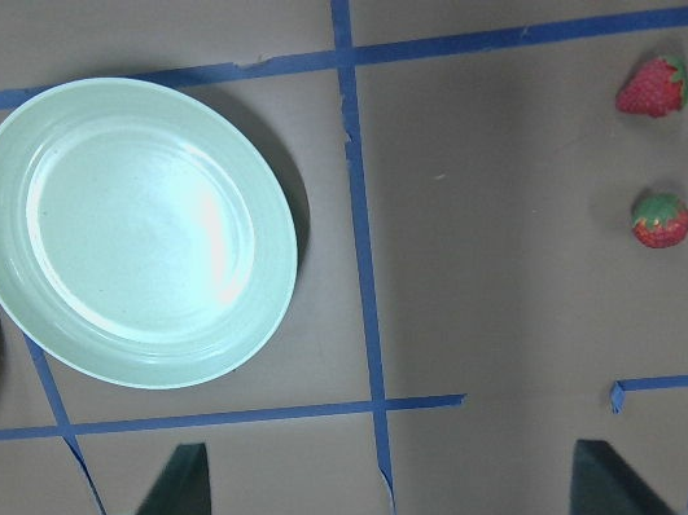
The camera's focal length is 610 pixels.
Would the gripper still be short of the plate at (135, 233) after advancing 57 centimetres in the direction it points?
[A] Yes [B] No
B
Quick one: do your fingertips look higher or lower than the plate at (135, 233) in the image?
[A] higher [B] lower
B
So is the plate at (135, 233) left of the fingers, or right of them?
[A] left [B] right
A
